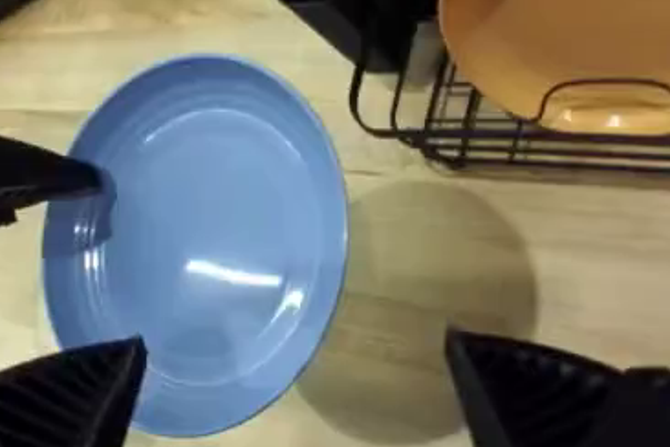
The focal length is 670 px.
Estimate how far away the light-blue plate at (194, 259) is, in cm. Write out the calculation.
Real size ~ 17.1 cm
Edges: (195, 55), (195, 435)
Apparent size = 435 - 55 = 380 px
Depth = focal length * real size / apparent size = 670 * 17.1 / 380 = 30.2 cm
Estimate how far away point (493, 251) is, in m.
0.443
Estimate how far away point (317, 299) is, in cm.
27.9
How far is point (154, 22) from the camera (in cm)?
67.3
